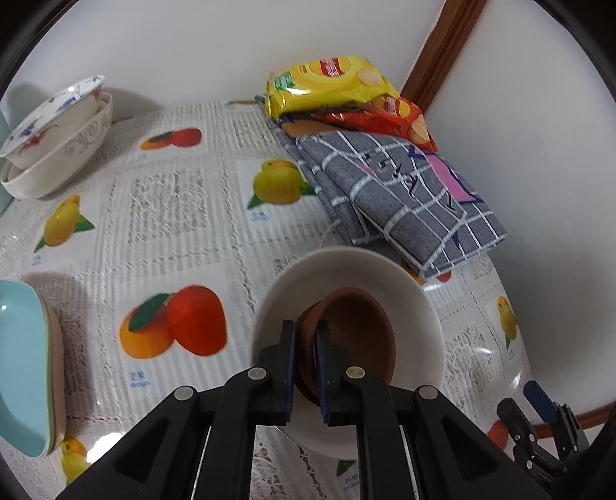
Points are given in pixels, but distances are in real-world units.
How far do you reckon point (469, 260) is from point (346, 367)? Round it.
Around 27 cm, point to point.

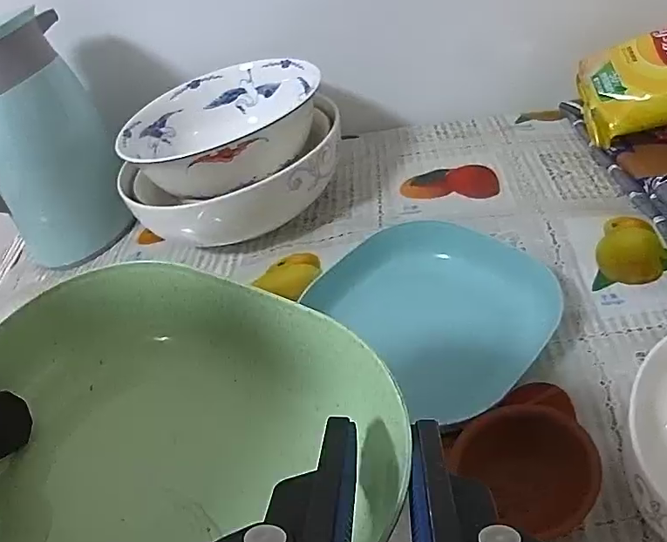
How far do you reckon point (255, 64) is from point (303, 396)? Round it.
Around 41 cm, point to point.

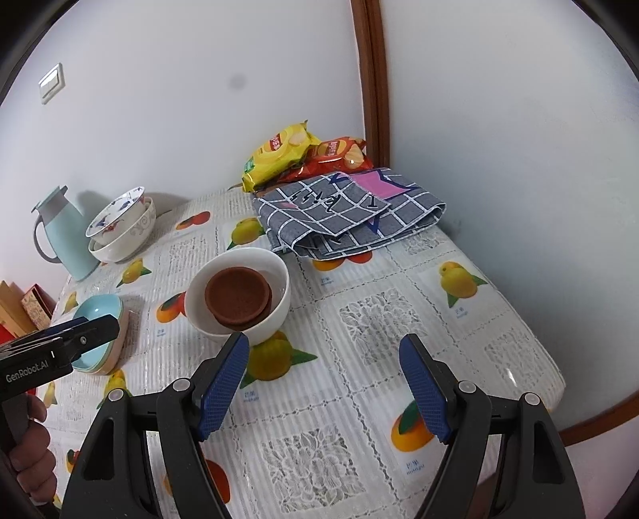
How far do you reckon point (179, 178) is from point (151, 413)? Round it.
Around 61 cm, point to point.

